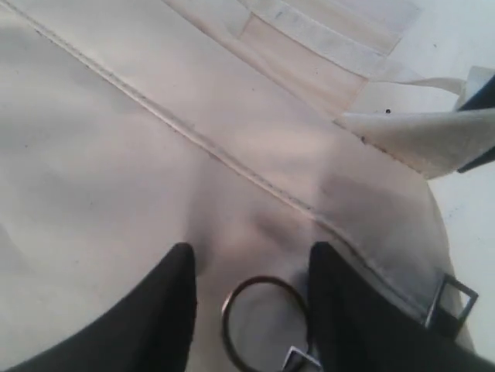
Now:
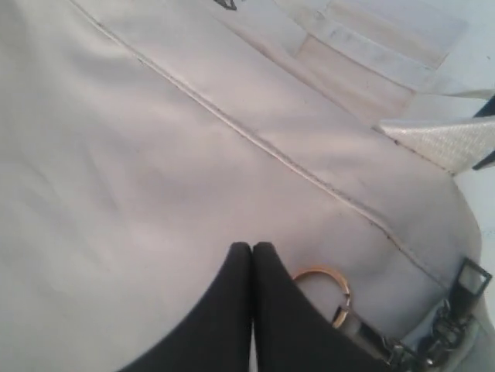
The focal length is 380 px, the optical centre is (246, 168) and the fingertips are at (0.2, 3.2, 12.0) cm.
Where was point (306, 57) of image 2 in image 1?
[249, 39]
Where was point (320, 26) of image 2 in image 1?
[265, 6]
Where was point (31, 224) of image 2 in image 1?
out of view
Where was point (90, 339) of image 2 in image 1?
out of view
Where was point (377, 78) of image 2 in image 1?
[326, 64]
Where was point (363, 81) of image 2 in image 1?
[312, 68]
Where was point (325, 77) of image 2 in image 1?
[271, 63]
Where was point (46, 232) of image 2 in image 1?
out of view
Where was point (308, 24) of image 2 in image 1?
[251, 2]
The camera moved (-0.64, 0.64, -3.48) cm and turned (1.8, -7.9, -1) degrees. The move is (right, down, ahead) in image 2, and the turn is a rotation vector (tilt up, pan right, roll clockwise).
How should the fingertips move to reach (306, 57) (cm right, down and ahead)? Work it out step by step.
In image 1: (249, 39)
Lens distortion: small
With the camera's turn undone = (249, 39) rotated by (-1.8, 7.9, 1) degrees = (304, 51)
Disparity in y = 51 - 57 = -6 px, too small to triangulate
Depth by eye ≈ 31.0 cm
Right of the camera = (x - centre x) * depth / focal length = (306 - 246) * 31.0 / 380 = 4.9 cm
Down from the camera = (y - centre y) * depth / focal length = (57 - 168) * 31.0 / 380 = -9.1 cm
Offset = (right, down, depth) - fingertips = (4.9, -9.1, 31.0) - (0.2, 3.2, 12.0) = (4.7, -12.3, 19.0) cm
Would closing now pinch that exact spot? no
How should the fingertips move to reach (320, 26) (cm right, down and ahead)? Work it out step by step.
In image 1: (265, 6)
Lens distortion: small
With the camera's turn undone = (265, 6) rotated by (-1.8, 7.9, 1) degrees = (320, 18)
Disparity in y = 18 - 26 = -8 px, too small to triangulate
Depth by eye ≈ 32.0 cm
Right of the camera = (x - centre x) * depth / focal length = (320 - 246) * 32.0 / 380 = 6.2 cm
Down from the camera = (y - centre y) * depth / focal length = (26 - 168) * 32.0 / 380 = -12.0 cm
Offset = (right, down, depth) - fingertips = (6.2, -12.0, 32.0) - (0.2, 3.2, 12.0) = (6.0, -15.2, 20.0) cm
Would closing now pinch that exact spot? no
